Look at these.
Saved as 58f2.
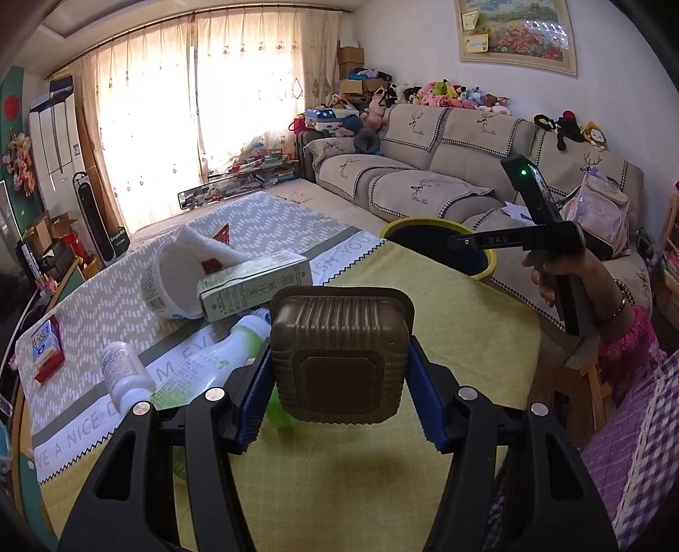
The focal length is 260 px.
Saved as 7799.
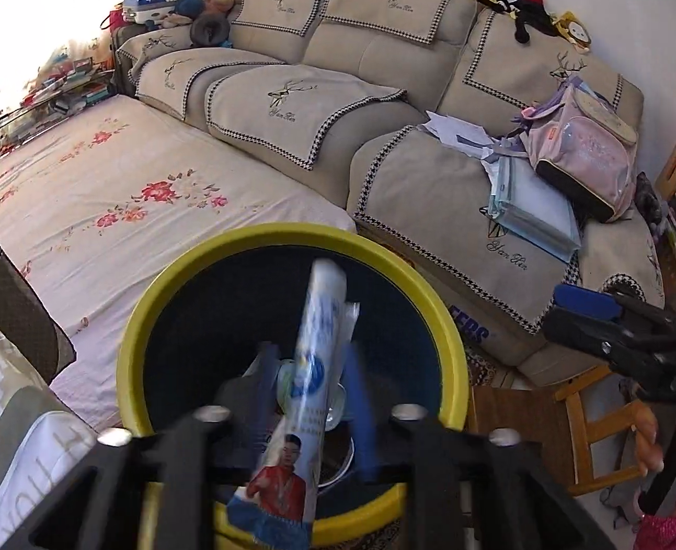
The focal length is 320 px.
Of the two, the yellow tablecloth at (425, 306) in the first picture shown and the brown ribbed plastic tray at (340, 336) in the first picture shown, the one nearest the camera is the brown ribbed plastic tray.
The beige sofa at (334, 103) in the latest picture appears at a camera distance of 93.2 centimetres.
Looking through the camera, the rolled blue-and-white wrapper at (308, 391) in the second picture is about 10.8 centimetres away.
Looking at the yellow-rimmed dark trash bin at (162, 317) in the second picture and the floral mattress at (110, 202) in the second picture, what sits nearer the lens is the yellow-rimmed dark trash bin.
